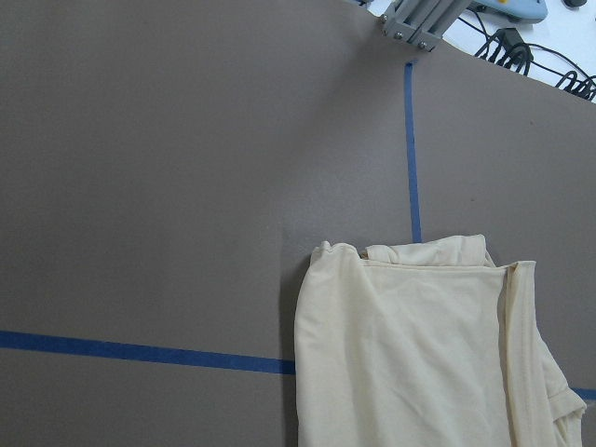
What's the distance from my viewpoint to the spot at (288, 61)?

around 43.5 centimetres

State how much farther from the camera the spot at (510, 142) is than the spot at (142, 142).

around 17.0 centimetres

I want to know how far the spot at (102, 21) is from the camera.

around 37.4 centimetres

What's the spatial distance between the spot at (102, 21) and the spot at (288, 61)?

around 17.1 centimetres

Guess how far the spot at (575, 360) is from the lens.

around 42.7 centimetres

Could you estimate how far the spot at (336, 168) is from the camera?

around 40.8 centimetres

